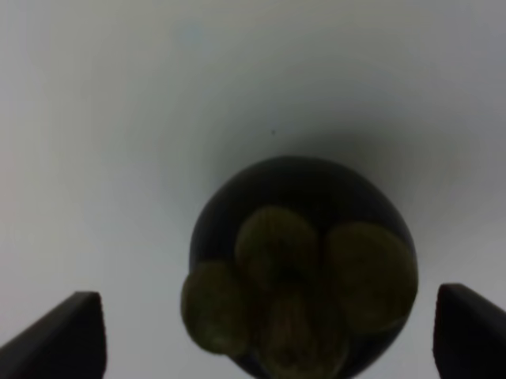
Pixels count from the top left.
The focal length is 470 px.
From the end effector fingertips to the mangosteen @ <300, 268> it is 0.015 meters.
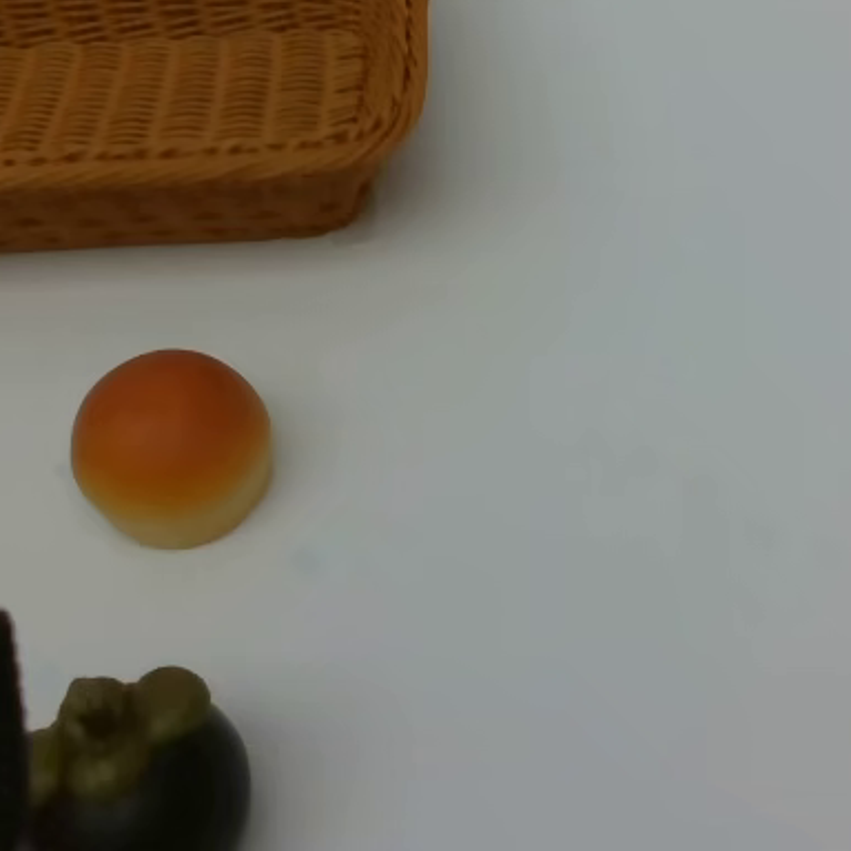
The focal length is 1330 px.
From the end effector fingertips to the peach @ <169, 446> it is 0.319 meters.
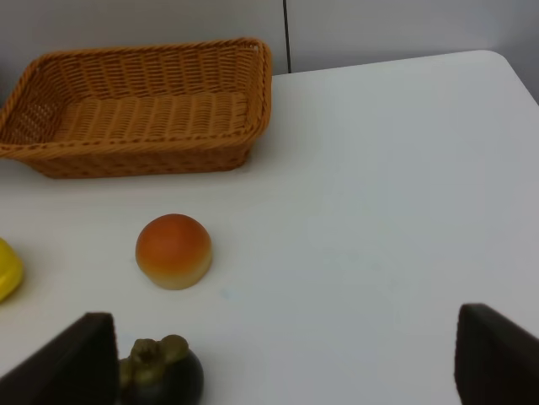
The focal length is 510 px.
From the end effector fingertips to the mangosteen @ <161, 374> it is 0.250 meters.
